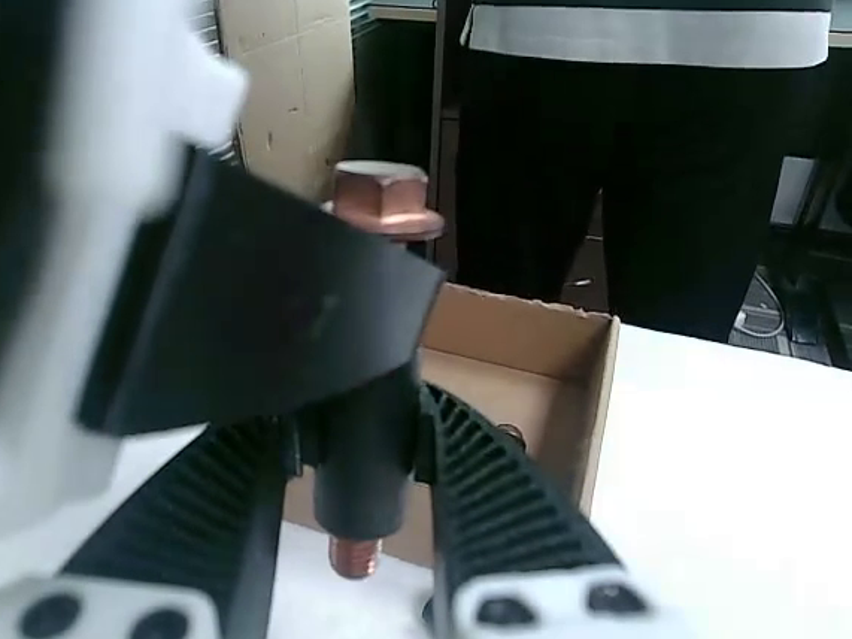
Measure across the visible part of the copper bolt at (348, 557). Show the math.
Actual size ≈ 1.0 cm
Opposite edges: (330, 557), (376, 559)
Size in the image = √((376 − 330)² + (559 − 557)²) = 46 px
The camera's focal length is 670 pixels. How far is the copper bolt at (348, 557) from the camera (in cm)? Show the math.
Distance from the camera = focal length × actual size / size in the image = 670 × 1.0 / 46 = 14.6 cm
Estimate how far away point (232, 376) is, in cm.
7.3
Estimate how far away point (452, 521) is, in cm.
9.3
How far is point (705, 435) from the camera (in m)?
0.37
